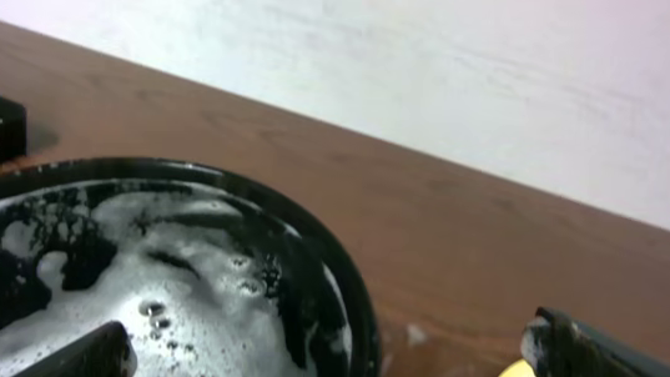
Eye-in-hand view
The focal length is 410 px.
does pixel 164,212 sit further than 16 centimeters away from the lens
Answer in JSON. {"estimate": true}
does pixel 11,36 sit further than 50 centimeters away from the lens
Answer in JSON. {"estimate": true}
does pixel 51,34 sit further than 94 centimeters away from the lens
Answer in JSON. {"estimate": false}
does pixel 611,66 sit further than 27 centimeters away from the lens
Answer in JSON. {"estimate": true}
does pixel 469,13 sit further than 40 centimeters away from the lens
Answer in JSON. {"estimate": true}
does pixel 181,330 sit further than 20 centimeters away from the lens
Answer in JSON. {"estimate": true}
